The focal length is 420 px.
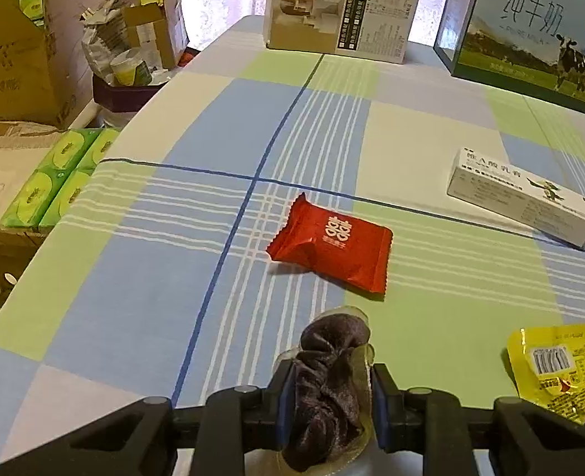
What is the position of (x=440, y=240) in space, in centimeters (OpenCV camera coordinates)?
(9.9, 0.1, 26.9)

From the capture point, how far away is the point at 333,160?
0.33 meters

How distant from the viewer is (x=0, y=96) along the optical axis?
83.1 cm

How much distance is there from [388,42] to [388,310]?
1.344ft

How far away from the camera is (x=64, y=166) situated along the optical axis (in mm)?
596

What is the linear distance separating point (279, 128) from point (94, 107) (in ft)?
2.94

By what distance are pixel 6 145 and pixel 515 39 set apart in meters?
1.05

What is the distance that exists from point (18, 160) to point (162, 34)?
17.31 inches

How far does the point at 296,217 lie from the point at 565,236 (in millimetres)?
220

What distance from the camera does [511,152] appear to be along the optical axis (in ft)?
1.24

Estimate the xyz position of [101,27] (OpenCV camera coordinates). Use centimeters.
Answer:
(-47.2, -51.5, 84.4)

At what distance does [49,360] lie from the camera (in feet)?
0.59

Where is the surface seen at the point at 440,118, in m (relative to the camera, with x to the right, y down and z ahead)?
(0.153, -0.130, 0.409)

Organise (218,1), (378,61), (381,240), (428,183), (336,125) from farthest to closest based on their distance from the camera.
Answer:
(218,1)
(378,61)
(336,125)
(428,183)
(381,240)

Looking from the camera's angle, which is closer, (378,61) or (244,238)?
(244,238)

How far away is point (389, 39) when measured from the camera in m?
0.49

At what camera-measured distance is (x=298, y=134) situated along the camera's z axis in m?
0.35

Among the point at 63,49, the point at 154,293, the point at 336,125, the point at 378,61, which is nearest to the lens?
the point at 154,293

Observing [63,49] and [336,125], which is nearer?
[336,125]

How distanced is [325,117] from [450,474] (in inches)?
13.85

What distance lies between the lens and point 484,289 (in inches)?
9.44

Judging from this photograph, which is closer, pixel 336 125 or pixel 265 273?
pixel 265 273

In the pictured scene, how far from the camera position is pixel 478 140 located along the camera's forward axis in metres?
0.39
